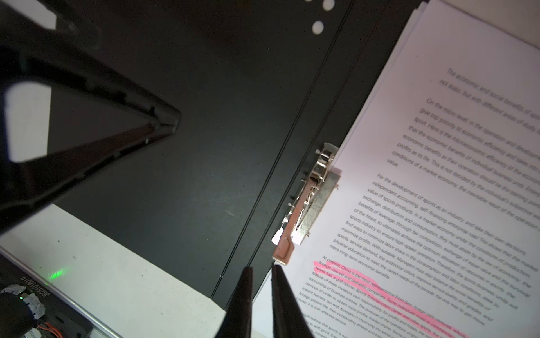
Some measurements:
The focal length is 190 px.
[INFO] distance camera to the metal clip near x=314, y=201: 6.5 inches
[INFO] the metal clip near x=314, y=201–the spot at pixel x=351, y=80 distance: 3.7 inches
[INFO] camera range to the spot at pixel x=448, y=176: 5.7 inches
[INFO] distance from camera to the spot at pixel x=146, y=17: 6.2 inches
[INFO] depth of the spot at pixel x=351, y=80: 5.5 inches
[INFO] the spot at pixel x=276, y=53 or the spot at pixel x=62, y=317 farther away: the spot at pixel x=62, y=317
